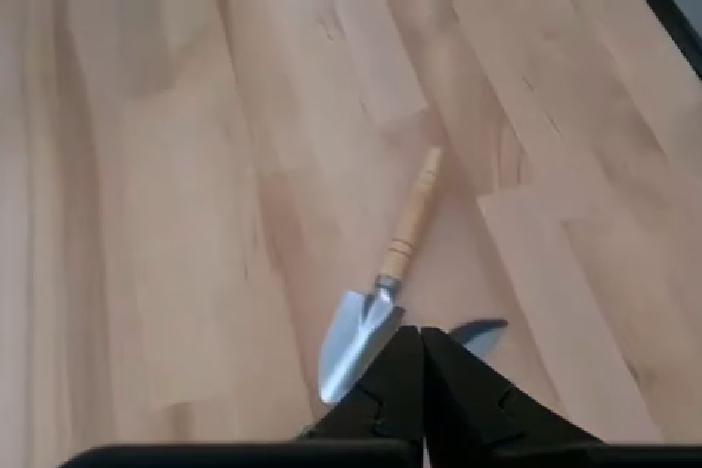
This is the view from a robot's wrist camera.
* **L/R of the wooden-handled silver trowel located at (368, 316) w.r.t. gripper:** left
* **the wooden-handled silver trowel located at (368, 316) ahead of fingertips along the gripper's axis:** 17 cm
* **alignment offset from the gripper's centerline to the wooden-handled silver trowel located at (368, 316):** left: 2 cm, down: 7 cm
